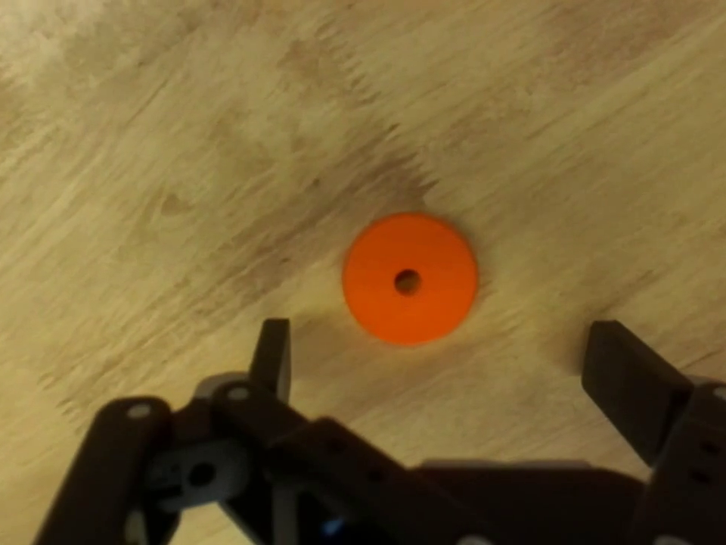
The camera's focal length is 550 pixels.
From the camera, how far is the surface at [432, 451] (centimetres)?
17.3cm.
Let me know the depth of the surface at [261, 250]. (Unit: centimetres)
16.2cm.
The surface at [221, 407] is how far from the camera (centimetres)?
10.9cm.
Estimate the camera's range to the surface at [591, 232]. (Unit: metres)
0.161m.
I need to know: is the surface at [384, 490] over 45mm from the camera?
Yes.
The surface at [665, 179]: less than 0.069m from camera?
No.
